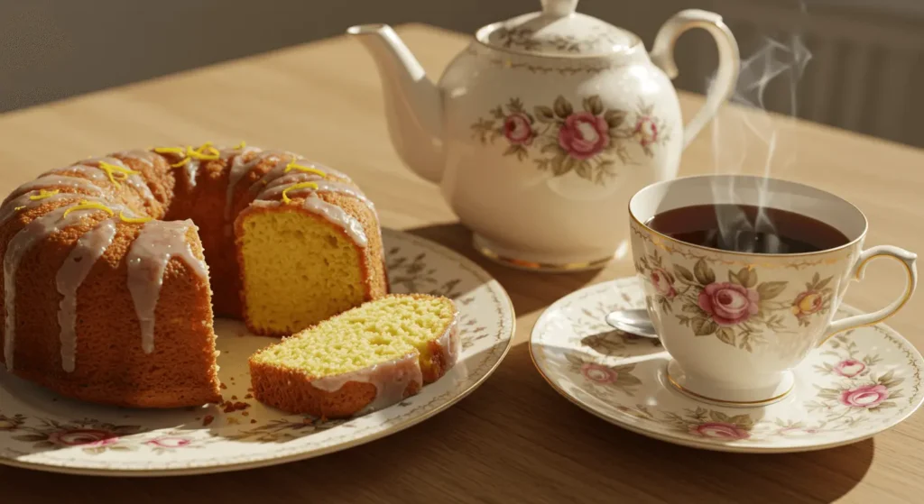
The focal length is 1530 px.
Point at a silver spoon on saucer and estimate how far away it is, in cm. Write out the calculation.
Location: (632, 322)
Endpoints: (606, 314), (657, 334)
Apparent size = sqrt((657 - 606)^2 + (334 - 314)^2) = 55 px
Actual size ≈ 2.3 cm
Distance = focal length * actual size / apparent size = 1530 * 2.3 / 55 = 64.0 cm
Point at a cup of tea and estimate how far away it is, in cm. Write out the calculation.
Location: (748, 278)
Endpoints: (643, 283), (915, 270)
Apparent size = sqrt((915 - 643)^2 + (283 - 270)^2) = 272 px
Actual size ≈ 10.2 cm
Distance = focal length * actual size / apparent size = 1530 * 10.2 / 272 = 57.4 cm
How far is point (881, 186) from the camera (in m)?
0.842
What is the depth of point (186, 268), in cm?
59.2
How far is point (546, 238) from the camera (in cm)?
69.9
